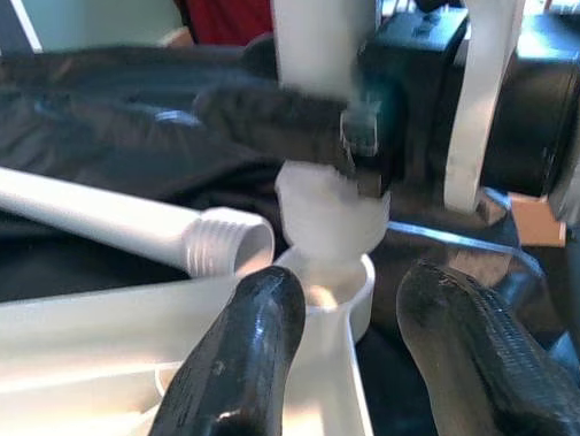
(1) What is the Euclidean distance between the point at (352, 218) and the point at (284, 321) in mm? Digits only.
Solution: 122
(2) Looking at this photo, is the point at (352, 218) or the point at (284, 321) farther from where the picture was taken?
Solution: point at (352, 218)
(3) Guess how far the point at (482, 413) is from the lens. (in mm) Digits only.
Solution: 61
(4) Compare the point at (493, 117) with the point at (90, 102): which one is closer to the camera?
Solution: point at (493, 117)
